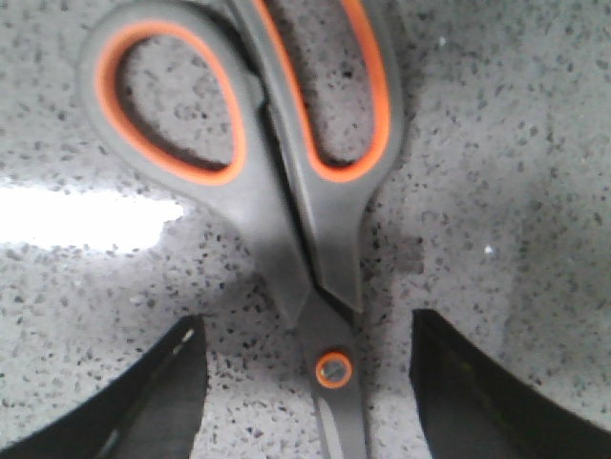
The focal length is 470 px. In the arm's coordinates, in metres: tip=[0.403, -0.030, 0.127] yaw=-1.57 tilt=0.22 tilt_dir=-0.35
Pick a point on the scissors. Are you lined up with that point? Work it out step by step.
Scissors: pixel (287, 191)
Where the gripper would land: (306, 322)
Offset right in the image ≈ -0.004 m
Offset up in the image ≈ 0.038 m
Image right, in the arm's axes = (cos(yaw), sin(yaw)) = (cos(-1.57), sin(-1.57)) = (0.001, -1.000)
Image up, in the arm's axes = (-sin(yaw), cos(yaw)) = (1.000, 0.001)
Move = offset right × image right + offset up × image up = -0.004 × (0.001, -1.000) + 0.038 × (1.000, 0.001) = (0.038, 0.004) m
New position = tip + move = (0.403, -0.030) + (0.038, 0.004) = (0.441, -0.026) m
Distance to move = √(0.038² + 0.004²) = 0.038 m
Lined up (within 0.02 m)? 0.038 ≥ 0.02, so no
